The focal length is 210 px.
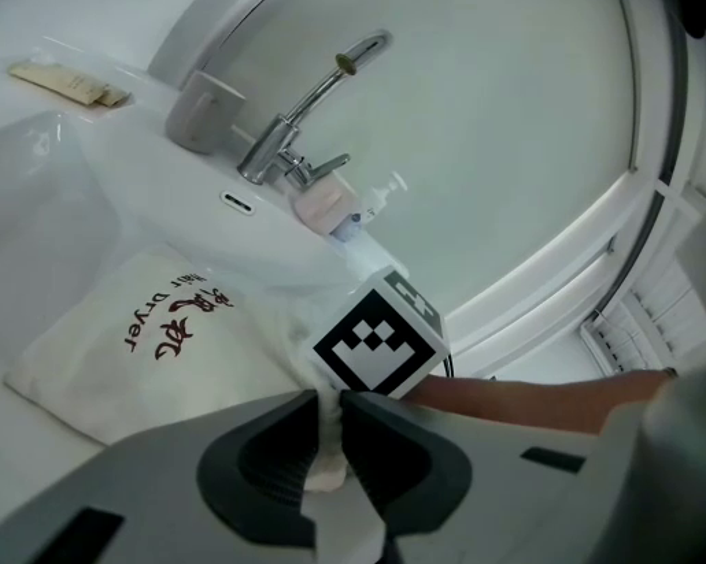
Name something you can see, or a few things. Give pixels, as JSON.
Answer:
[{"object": "cloth bag", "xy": [145, 353]}]

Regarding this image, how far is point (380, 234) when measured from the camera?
2.237ft

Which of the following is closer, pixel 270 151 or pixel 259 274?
pixel 270 151

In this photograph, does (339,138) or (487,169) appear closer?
(339,138)

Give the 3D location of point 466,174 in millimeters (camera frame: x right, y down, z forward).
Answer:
(373, -348, 599)

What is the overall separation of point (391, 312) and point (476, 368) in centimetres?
244.6

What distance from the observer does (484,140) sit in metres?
0.523

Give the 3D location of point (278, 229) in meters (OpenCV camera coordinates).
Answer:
(-0.117, -0.086, 0.312)

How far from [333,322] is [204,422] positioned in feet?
0.262

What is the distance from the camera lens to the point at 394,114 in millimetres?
434

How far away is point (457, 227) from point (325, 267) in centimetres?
61.0

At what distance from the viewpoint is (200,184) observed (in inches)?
8.78

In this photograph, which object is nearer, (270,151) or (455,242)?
(270,151)

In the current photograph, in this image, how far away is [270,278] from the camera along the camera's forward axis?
1.161ft

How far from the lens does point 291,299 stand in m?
0.388

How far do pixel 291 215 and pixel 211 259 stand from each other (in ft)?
0.486

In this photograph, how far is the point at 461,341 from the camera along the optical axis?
124.8cm

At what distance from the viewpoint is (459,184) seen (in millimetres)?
620
